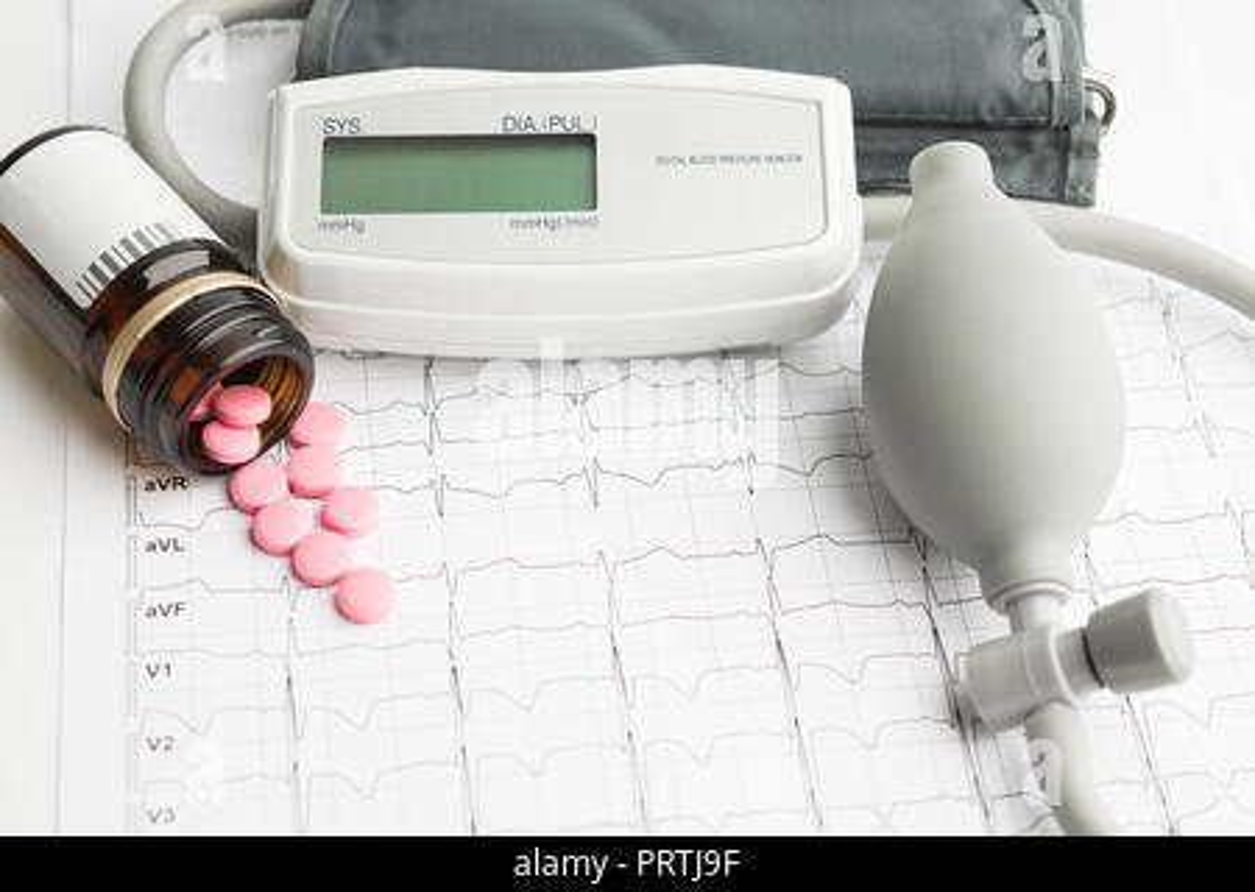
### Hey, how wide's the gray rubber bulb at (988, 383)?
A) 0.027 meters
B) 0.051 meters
B) 0.051 meters

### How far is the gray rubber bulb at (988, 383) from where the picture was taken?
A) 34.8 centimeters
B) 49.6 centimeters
B) 49.6 centimeters

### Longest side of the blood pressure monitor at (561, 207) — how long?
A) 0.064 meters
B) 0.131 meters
B) 0.131 meters

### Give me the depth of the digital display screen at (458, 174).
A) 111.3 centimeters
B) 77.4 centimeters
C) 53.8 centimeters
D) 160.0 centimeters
C) 53.8 centimeters

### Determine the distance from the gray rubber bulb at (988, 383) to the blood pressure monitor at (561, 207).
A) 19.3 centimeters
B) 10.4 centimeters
B) 10.4 centimeters

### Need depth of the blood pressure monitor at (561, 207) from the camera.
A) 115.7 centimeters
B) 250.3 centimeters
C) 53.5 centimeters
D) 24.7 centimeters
C) 53.5 centimeters

